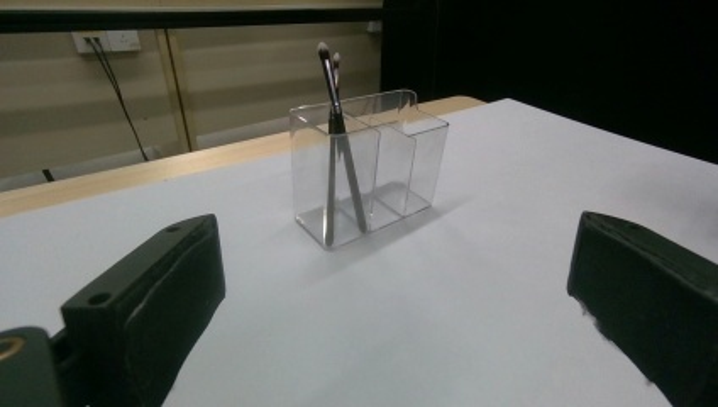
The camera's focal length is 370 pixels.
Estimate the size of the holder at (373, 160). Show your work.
Physical size: about 13.1 cm
Edges: (294, 180), (441, 156)
Size in the image = sqrt((441 - 294)^2 + (180 - 156)^2) = 149 px
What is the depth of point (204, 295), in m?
0.08
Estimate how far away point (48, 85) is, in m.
1.08
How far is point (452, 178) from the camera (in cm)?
41.6
